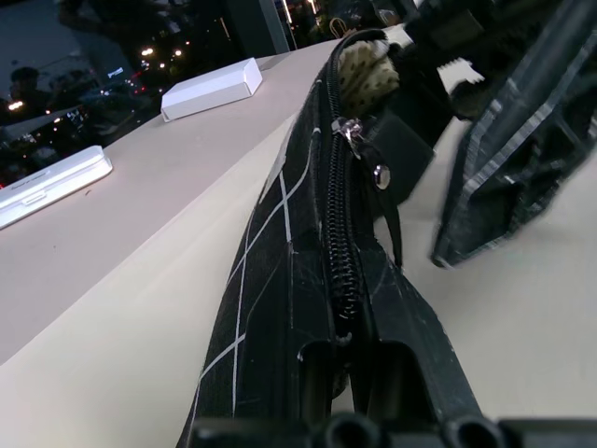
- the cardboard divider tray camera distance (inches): cardboard divider tray not found
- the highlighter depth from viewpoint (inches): not found
- the surface at column 371, row 44 depth value (inches): 6
